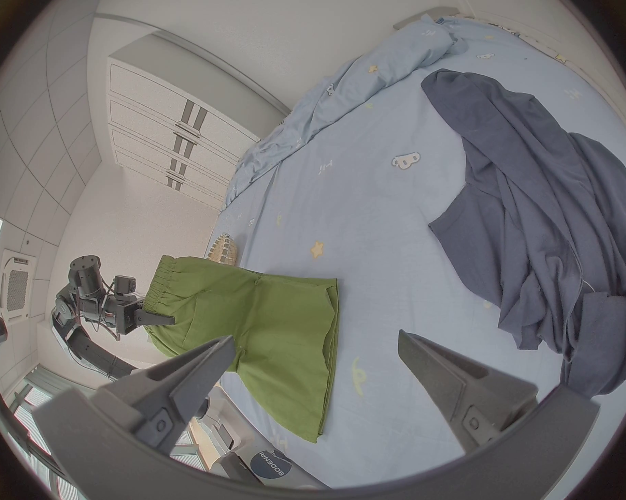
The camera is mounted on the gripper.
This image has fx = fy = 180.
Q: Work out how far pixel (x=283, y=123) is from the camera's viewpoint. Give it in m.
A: Around 0.945 meters.
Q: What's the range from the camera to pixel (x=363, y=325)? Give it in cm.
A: The depth is 23.2 centimeters.
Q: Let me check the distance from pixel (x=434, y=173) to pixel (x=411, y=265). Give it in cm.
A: About 15.1 centimeters apart.
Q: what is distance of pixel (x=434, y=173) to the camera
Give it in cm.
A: I'd say 22.8 centimeters.
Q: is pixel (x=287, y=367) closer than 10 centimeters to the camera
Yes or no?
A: No
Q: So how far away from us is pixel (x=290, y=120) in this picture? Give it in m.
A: The camera is 0.707 meters from pixel (x=290, y=120).
